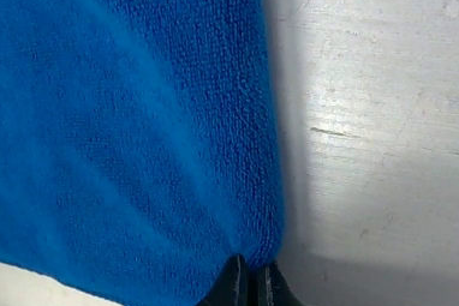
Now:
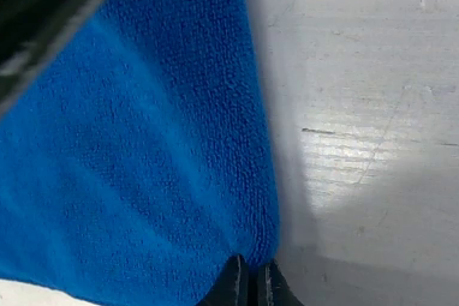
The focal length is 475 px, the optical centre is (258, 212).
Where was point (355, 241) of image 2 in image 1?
[358, 243]
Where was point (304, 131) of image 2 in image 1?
[313, 130]
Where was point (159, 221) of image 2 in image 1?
[157, 213]
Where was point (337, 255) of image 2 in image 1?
[339, 255]
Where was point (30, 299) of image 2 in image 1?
[16, 279]
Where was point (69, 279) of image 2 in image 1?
[60, 266]
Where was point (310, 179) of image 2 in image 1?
[316, 179]
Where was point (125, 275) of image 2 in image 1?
[119, 263]
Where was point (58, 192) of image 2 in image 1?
[50, 177]
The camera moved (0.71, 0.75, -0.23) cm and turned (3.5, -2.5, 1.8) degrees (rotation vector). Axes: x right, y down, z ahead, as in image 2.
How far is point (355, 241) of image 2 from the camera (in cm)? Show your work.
Match in image 1: (358, 243)
Lens distortion: small
Without the rotation = (358, 243) rotated by (-3.5, 2.5, -1.8) degrees = (382, 269)
Shift in y = 269 − 241 = 28 px
Pixels from centre = 269 − 212 = 57 px
Depth = (focal length × move down − pixels from centre × move ahead) / shift = (475 × 0.75 − 57 × (-0.23)) / 28 = (356.25 − (-13.11)) / 28 = 369.36 / 28 = 13.2 cm
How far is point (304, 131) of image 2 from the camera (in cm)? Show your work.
Match in image 1: (313, 130)
Lens distortion: small
Without the rotation = (313, 130) rotated by (-3.5, 2.5, -1.8) degrees = (331, 157)
Shift in x = 331 − 304 = 27 px
Pixels from centre = 331 − 258 = 73 px
Depth = (focal length × move right − pixels from centre × move ahead) / shift = (475 × 0.71 − 73 × (-0.23)) / 27 = (337.25 − (-16.79)) / 27 = 354.04 / 27 = 13.1 cm
